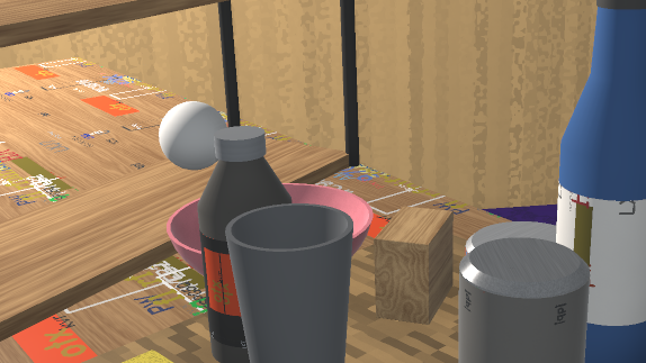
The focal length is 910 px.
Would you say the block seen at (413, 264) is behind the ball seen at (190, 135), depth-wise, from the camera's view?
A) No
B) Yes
A) No
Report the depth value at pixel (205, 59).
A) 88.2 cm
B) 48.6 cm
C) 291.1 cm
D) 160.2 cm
C) 291.1 cm
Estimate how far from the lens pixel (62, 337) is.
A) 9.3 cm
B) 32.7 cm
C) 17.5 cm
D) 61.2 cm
D) 61.2 cm
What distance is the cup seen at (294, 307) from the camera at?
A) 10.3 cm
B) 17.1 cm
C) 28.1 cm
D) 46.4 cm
D) 46.4 cm
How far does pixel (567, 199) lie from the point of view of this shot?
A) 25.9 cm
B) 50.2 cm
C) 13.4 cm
B) 50.2 cm
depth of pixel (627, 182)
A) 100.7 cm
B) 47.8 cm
B) 47.8 cm
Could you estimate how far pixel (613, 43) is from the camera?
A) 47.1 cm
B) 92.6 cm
A) 47.1 cm
